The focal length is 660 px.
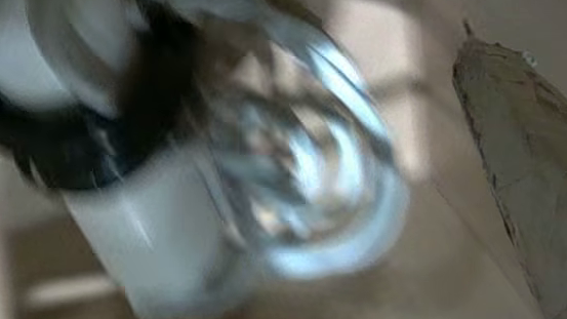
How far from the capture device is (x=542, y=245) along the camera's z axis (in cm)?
9.8

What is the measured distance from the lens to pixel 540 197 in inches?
3.82

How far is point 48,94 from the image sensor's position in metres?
0.129

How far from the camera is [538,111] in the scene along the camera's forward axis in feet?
0.337

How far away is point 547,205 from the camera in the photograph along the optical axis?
0.096 m

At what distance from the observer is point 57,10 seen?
4.96 inches
